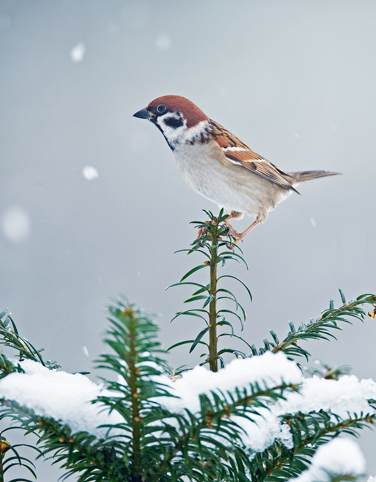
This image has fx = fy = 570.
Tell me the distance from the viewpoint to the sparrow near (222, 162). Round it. ~32 centimetres.
